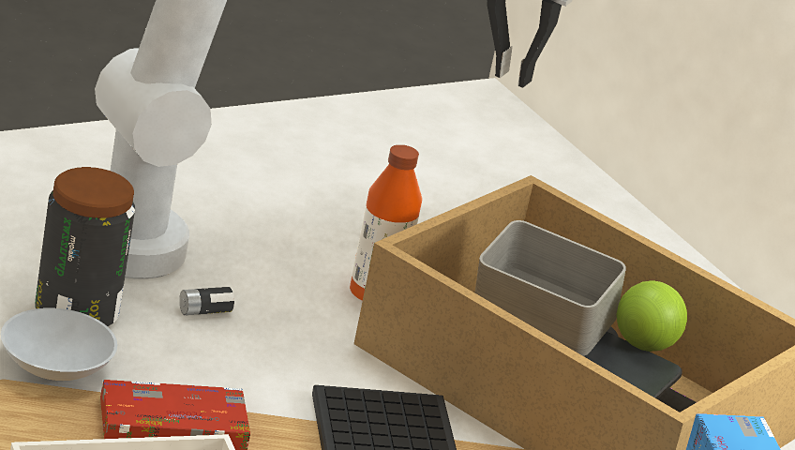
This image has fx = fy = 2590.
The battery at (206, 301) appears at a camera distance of 260 centimetres.
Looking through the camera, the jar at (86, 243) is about 249 centimetres away.
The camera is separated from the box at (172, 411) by 242 centimetres.
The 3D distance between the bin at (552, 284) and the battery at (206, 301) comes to 35 centimetres.
